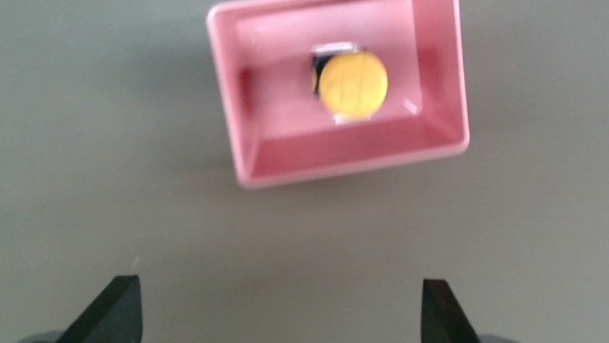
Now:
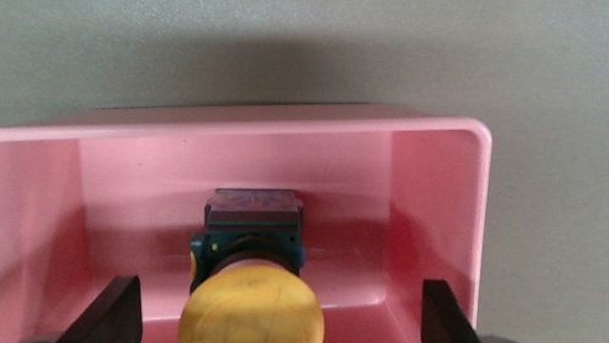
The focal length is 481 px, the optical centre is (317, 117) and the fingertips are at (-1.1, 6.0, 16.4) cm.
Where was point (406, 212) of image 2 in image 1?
[425, 47]
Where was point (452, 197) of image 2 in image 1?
[444, 22]
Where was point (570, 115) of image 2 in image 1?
out of view
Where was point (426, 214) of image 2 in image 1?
[432, 41]
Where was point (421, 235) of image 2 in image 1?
[433, 58]
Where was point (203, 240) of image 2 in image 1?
[317, 60]
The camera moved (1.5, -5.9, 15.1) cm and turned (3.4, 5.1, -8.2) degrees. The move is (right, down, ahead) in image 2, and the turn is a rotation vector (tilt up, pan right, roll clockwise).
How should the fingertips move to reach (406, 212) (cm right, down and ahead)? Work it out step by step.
Same point in image 1: (425, 47)
Lens distortion: small
Corrected for the turn = (425, 47) rotated by (-3.4, -5.1, 8.2) degrees = (387, 89)
Disparity in y = 89 - 212 = -123 px
Pixels from centre = 89 - 117 = -28 px
Depth = (focal length * move down - pixels from centre * move ahead) / disparity = (481 * (-5.9) - (-28) * 15.1) / (-123) = (-2837.9 - (-422.8)) / (-123) = -2415.1 / (-123) = 19.6 cm
Right of the camera = (x - centre x) * depth / focal length = (406 - 317) * 19.6 / 481 = 3.6 cm
Down from the camera = (y - centre y) * depth / focal length = (212 - 117) * 19.6 / 481 = 3.9 cm
Offset = (right, down, depth) - fingertips = (3.6, 3.9, 19.6) - (-1.1, 6.0, 16.4) = (4.7, -2.1, 3.2) cm
Between the fingers? no
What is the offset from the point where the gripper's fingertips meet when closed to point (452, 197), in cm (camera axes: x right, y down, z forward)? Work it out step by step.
Same point in image 1: (444, 22)
Lens distortion: small
Corrected for the turn = (444, 22) rotated by (-3.4, -5.1, 8.2) degrees = (408, 68)
Disparity in y = 68 - 197 = -129 px
Pixels from centre = 68 - 117 = -49 px
Depth = (focal length * move down - pixels from centre * move ahead) / disparity = (481 * (-5.9) - (-49) * 15.1) / (-129) = (-2837.9 - (-739.9)) / (-129) = -2098 / (-129) = 16.3 cm
Right of the camera = (x - centre x) * depth / focal length = (452 - 317) * 16.3 / 481 = 4.6 cm
Down from the camera = (y - centre y) * depth / focal length = (197 - 117) * 16.3 / 481 = 2.7 cm
Offset = (right, down, depth) - fingertips = (4.6, 2.7, 16.3) - (-1.1, 6.0, 16.4) = (5.7, -3.3, -0.1) cm
Between the fingers? no
